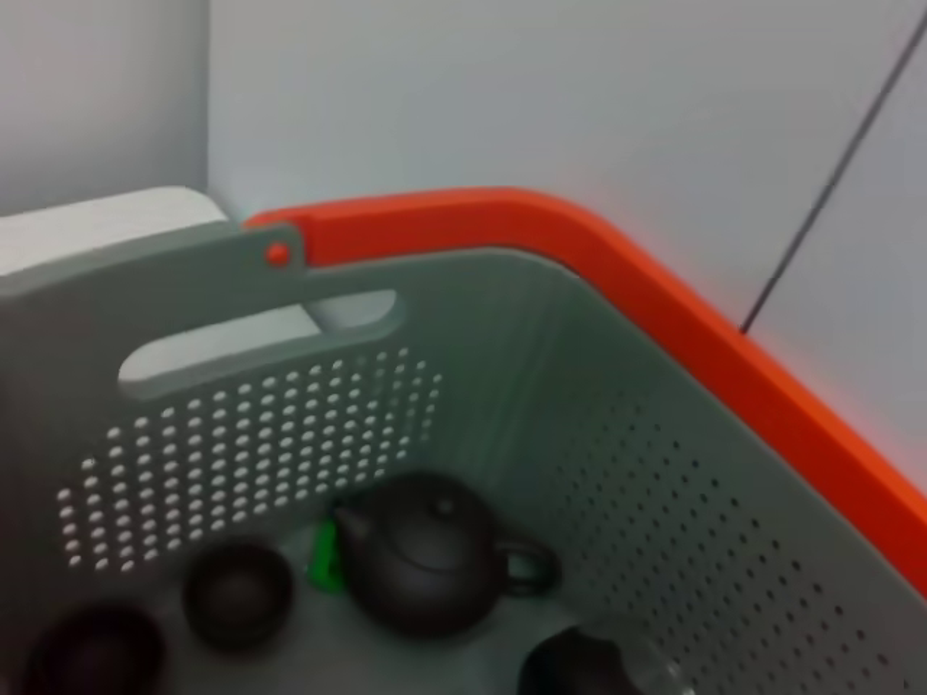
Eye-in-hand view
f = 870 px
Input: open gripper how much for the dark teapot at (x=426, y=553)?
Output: 7.6 centimeters
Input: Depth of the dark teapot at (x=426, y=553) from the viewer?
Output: 40.2 centimeters
